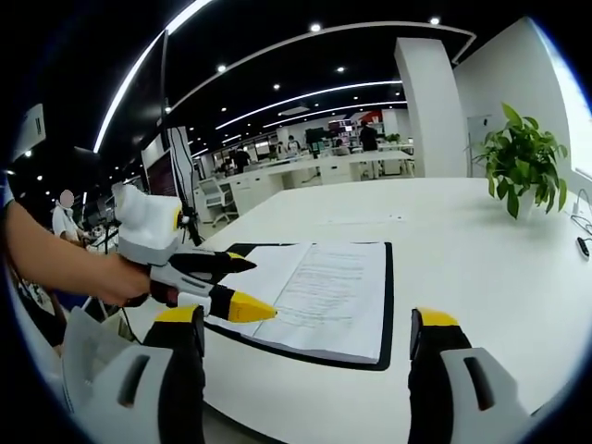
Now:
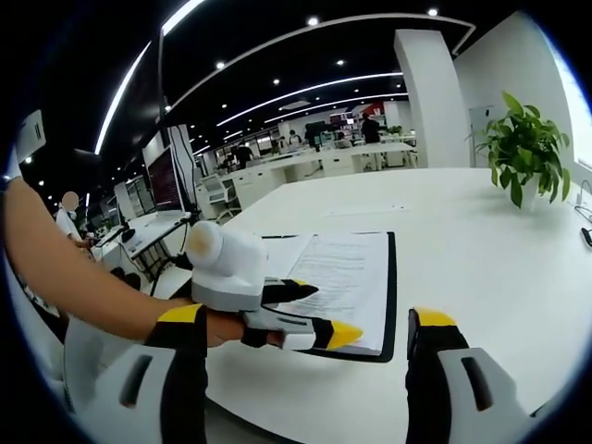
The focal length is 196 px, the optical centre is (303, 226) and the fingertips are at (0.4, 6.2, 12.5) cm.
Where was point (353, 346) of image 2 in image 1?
[350, 354]
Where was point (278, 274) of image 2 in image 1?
[277, 282]
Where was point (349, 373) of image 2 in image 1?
[346, 380]
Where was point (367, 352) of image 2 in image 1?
[364, 361]
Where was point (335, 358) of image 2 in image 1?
[332, 366]
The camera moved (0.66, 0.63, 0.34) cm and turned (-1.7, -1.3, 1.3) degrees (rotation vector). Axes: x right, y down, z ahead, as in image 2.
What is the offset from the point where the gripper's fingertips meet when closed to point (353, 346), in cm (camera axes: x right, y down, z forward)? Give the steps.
Match in image 1: (350, 354)
Lens distortion: too large to triangulate
Depth ≈ 19.8 cm
Right of the camera ≈ 6.0 cm
Down from the camera ≈ 14.3 cm
From the fingertips = (right, down, depth) - fingertips = (6.0, 14.3, 19.8) - (0.4, 6.2, 12.5) = (5.6, 8.1, 7.3) cm
Between the fingers? no
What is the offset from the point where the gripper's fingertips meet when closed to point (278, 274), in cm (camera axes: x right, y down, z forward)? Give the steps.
Match in image 1: (277, 282)
Lens distortion: small
Without the rotation = (277, 282) rotated by (1.7, 1.3, -1.3) degrees = (283, 276)
Disparity in x = 283 - 278 = 5 px, too small to triangulate
Depth ≈ 38.2 cm
Right of the camera = (x - centre x) · depth / focal length = (278 - 303) · 38.2 / 196 = -4.9 cm
Down from the camera = (y - centre y) · depth / focal length = (274 - 226) · 38.2 / 196 = 9.4 cm
From the fingertips = (right, down, depth) - fingertips = (-4.9, 9.4, 38.2) - (0.4, 6.2, 12.5) = (-5.3, 3.2, 25.7) cm
Between the fingers? no
